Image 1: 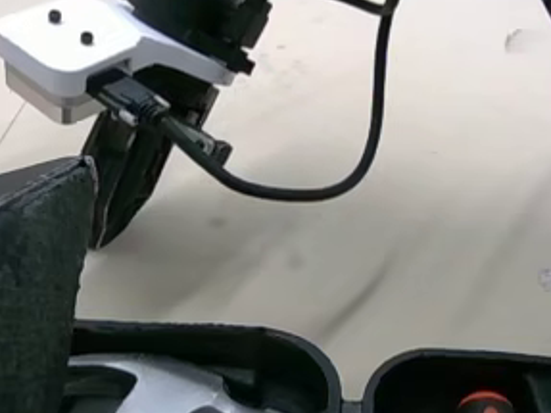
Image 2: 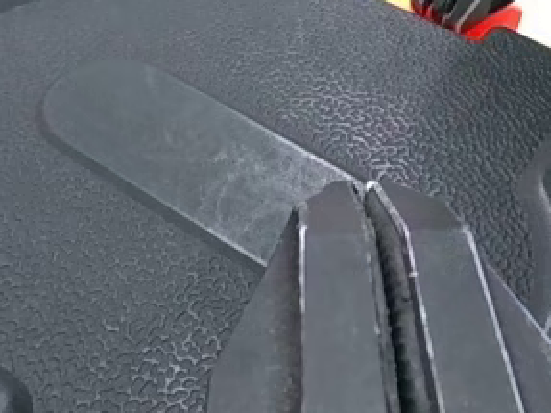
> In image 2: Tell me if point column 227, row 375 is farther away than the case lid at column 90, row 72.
No.
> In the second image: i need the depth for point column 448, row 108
Its depth is about 16.2 cm.
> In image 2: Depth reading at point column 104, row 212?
It's about 13.6 cm away.
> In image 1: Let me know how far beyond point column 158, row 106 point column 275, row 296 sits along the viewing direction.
Close to 7.2 cm.
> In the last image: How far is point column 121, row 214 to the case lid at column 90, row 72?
They're about 4.4 cm apart.
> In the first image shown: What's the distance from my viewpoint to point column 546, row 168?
Roughly 47.9 cm from the viewpoint.
